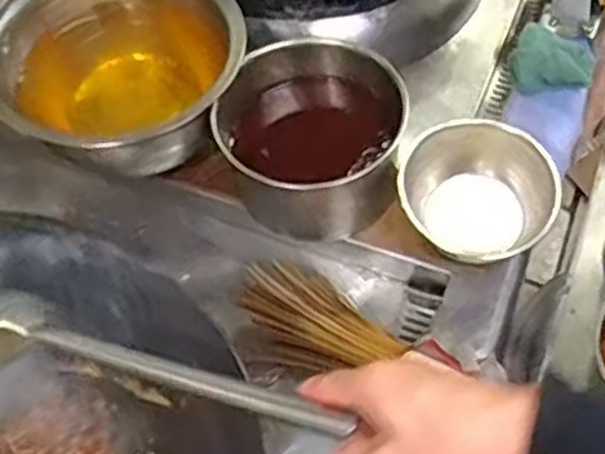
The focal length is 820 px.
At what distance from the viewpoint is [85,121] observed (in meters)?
0.99

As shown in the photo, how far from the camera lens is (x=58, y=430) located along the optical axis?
2.594 ft

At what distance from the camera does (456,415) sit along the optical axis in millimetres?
471

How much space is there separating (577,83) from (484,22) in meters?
0.23

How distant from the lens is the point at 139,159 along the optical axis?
903 millimetres

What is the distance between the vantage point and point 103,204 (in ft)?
3.43

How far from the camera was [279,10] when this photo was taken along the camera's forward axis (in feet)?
3.36

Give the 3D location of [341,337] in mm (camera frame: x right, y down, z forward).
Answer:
(42, 112, 841)

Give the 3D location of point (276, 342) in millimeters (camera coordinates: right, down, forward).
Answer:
(-23, 119, 865)

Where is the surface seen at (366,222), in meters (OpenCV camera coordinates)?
(0.075, -0.005, 0.913)

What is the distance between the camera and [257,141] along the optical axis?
0.89m

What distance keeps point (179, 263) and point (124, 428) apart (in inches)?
12.55

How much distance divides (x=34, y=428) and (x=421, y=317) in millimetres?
397

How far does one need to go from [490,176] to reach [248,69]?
282 mm

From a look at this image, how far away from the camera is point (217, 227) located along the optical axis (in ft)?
3.38

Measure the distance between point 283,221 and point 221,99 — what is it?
14.5cm

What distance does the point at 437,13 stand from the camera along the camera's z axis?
1.08 m
